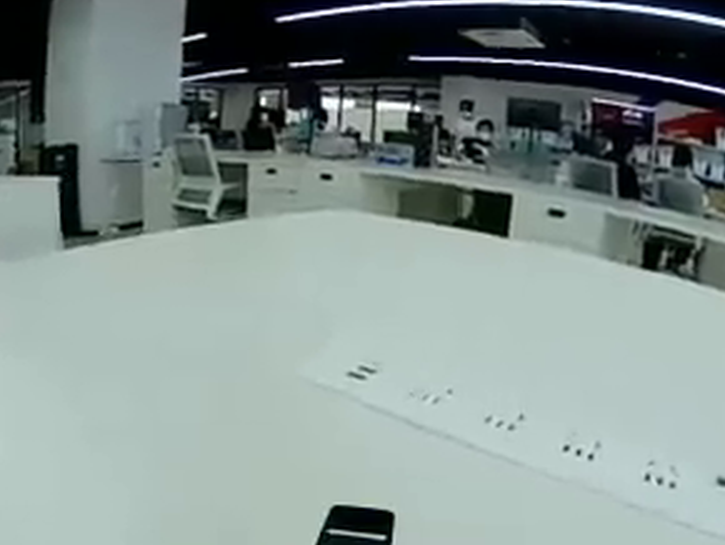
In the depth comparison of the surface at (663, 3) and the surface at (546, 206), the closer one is the surface at (546, 206).
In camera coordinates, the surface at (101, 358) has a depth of 31 cm.
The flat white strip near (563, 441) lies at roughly 25 cm from the camera.
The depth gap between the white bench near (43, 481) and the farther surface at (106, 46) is 394 cm.
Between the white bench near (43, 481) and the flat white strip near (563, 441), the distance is 25 cm.
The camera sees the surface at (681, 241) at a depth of 347 cm.
